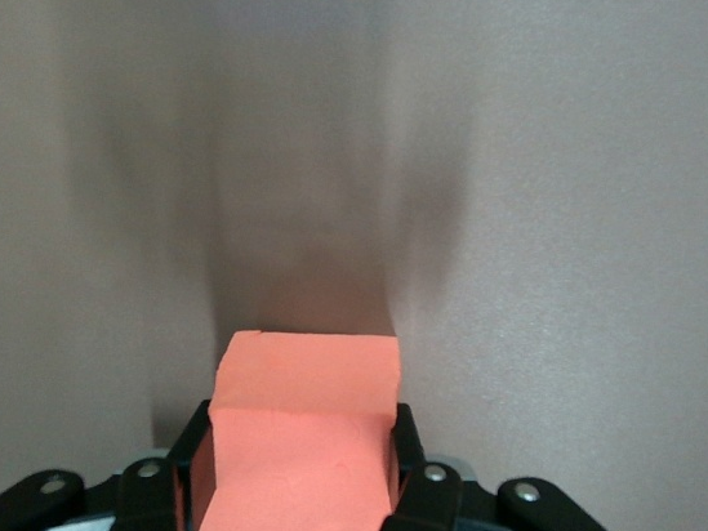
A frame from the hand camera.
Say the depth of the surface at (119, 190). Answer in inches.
I'd estimate 7.3 inches.
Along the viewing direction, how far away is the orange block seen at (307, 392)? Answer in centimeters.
Depth: 15.1 centimeters.
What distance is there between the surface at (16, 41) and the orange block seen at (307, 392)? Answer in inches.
I'd say 6.4 inches.
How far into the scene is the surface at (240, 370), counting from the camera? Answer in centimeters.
About 16.0 centimeters from the camera.
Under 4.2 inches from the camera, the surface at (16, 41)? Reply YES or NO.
NO
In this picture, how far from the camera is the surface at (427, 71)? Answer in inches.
It's roughly 6.4 inches from the lens.
